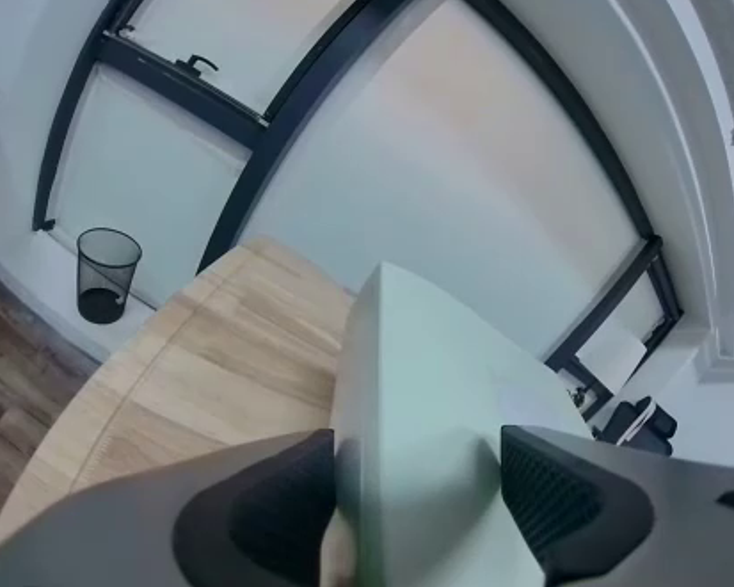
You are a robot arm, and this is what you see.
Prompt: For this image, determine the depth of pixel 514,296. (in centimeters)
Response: ~106.3 centimetres

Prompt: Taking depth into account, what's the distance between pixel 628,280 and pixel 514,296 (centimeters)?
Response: ~69.6 centimetres

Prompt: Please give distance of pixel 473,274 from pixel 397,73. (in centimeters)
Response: ~78.2 centimetres

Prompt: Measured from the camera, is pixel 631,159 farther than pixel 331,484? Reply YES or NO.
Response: YES

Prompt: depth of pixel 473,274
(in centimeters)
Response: ~101.9 centimetres

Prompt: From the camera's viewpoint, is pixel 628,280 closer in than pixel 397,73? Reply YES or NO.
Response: NO

